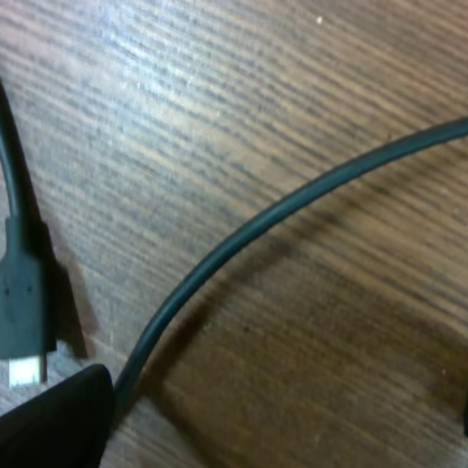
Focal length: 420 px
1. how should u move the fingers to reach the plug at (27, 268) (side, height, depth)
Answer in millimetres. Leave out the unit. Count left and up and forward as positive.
+64, +22, +15
